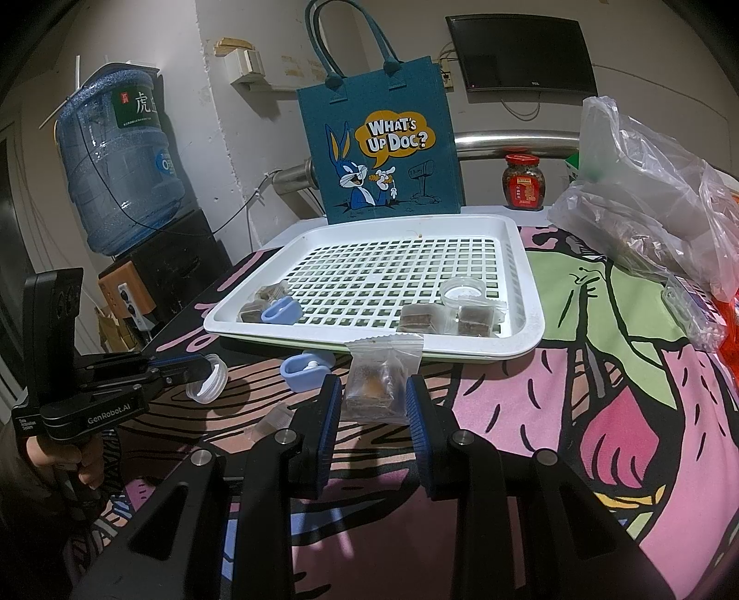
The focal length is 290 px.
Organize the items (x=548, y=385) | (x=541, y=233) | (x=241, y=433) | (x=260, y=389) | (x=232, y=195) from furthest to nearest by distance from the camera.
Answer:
(x=232, y=195)
(x=541, y=233)
(x=260, y=389)
(x=241, y=433)
(x=548, y=385)

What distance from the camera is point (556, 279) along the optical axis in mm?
253

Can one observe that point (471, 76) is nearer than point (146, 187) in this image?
No

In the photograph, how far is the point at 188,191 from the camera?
21.50 inches

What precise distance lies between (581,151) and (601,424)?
0.37m

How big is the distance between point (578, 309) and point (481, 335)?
113 mm

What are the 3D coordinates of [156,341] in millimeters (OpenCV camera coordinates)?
(-321, 48, 333)

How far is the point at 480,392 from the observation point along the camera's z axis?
175mm

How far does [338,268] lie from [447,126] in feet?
0.97

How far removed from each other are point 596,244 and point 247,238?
66.6 centimetres

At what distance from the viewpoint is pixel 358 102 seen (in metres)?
0.41

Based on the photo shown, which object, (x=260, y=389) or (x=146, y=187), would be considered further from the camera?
(x=146, y=187)

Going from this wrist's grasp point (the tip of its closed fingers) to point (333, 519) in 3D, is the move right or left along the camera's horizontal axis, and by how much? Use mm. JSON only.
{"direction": "left", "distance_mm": 22}

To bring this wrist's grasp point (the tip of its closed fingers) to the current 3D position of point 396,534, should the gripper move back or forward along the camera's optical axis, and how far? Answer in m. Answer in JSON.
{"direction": "back", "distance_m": 0.018}

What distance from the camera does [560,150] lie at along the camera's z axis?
15.80 inches

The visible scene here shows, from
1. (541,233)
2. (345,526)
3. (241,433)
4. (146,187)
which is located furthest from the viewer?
(146,187)

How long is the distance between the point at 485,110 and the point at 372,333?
1573 mm

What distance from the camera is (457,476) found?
0.216ft

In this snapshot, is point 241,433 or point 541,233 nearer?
point 241,433

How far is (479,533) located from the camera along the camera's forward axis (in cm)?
4.2

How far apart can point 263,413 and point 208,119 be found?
0.61 metres

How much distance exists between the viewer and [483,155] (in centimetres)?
46.7

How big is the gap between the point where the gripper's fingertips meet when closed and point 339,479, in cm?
6.9

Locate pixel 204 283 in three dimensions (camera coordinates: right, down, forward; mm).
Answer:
(-368, -59, 549)

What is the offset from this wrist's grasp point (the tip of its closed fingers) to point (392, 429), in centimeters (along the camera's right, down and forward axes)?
(1.2, 3.9, 4.0)

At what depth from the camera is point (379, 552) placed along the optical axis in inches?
4.08

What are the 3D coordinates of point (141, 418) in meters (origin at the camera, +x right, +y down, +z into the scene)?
(-0.244, 0.115, 0.210)
